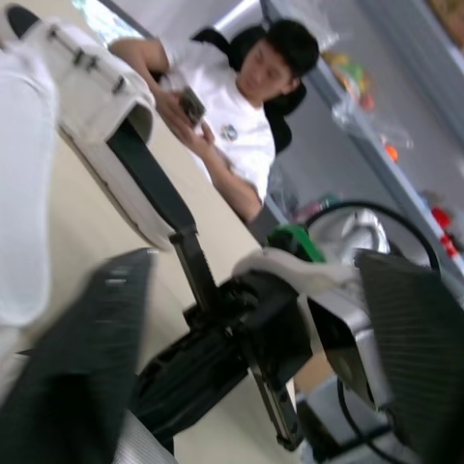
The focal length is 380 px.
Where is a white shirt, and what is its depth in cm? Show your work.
Pixel: (198, 67)
Endpoints: (171, 45), (271, 165)
Apparent size = sqrt((271 - 171)**2 + (165 - 45)**2) = 156 px
True size ~ 47.5 cm
Distance = focal length * true size / apparent size = 380 * 47.5 / 156 = 115.7 cm
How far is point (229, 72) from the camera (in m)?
1.172
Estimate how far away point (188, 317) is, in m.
0.202
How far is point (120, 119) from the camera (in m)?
0.321
